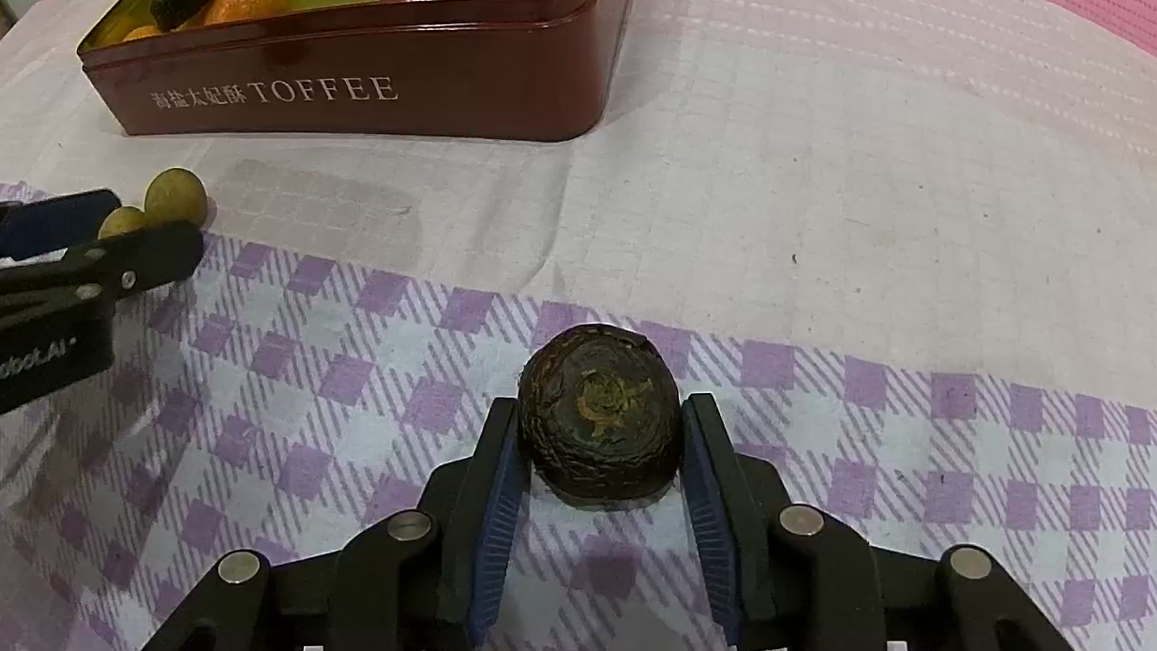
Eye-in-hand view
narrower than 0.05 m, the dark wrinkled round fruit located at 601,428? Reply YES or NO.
YES.

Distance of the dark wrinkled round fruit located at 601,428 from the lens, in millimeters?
Its depth is about 107 mm.

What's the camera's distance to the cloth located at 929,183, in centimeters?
I'd say 16 cm.

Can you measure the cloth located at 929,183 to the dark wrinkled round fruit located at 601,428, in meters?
Around 0.13 m.

